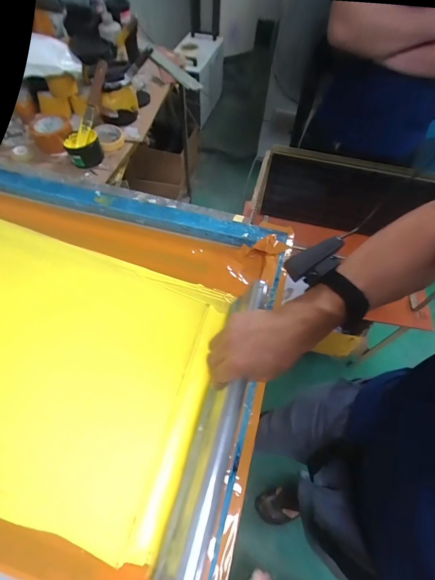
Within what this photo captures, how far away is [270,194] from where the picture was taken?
43.08 inches

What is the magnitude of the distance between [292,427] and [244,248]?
1.329 ft

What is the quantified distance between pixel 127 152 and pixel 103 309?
0.547 metres

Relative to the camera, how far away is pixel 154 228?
635 mm

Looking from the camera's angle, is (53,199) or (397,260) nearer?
(397,260)

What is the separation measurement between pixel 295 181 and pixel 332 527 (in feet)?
3.009

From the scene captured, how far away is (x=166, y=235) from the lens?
0.628 meters

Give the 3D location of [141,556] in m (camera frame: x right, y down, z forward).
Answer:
(-0.093, 0.327, 0.358)

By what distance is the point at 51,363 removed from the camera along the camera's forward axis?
497 mm

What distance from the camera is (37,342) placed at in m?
0.506

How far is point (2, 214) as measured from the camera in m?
0.637

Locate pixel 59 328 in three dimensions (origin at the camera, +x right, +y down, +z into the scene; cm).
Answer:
(-28.2, 6.9, 51.9)

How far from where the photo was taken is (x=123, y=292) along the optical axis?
1.785 feet

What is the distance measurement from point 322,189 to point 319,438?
831 mm

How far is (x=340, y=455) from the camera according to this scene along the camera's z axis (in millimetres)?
461

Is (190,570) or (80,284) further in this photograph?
(80,284)

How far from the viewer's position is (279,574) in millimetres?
1029

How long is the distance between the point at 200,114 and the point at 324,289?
6.753 feet

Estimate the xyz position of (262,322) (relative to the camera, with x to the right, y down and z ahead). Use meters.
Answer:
(0.053, 0.038, 0.338)

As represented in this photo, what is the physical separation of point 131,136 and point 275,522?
1372 mm

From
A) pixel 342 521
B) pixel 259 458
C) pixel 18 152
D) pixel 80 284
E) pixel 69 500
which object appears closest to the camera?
pixel 69 500

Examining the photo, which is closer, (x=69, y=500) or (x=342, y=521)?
(x=69, y=500)

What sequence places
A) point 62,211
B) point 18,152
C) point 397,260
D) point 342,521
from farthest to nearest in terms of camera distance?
point 18,152 > point 62,211 > point 342,521 > point 397,260
